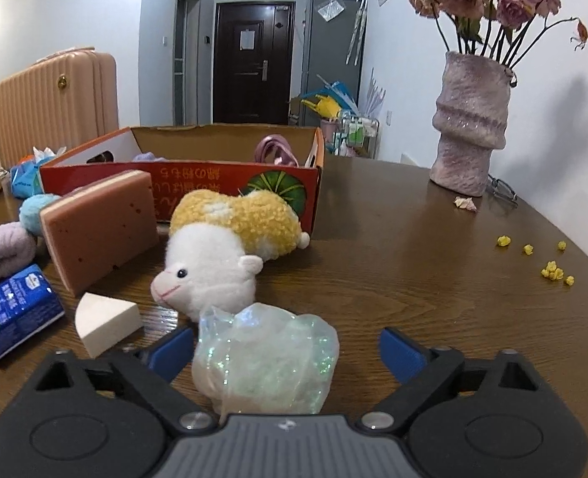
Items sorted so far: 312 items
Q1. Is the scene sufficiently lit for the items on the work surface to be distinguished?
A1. Yes, the scene is bright enough for the items to be distinguished clearly.

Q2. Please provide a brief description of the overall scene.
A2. A black gripper with blue fingertips is positioned over a dark wooden table, with a pale, translucent wrapped item between its fingers. A plush toy, several blocks and an open red box occupy the left side, while a vase of flowers stands on the right. A dark door and pale walls are visible in the background.

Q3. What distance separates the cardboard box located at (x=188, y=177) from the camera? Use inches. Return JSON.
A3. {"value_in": 10.8}

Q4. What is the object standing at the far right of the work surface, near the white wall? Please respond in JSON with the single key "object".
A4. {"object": "vase of dried flowers"}

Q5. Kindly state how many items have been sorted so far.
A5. 312 items

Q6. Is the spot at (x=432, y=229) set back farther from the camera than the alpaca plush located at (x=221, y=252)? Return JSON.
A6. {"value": true}

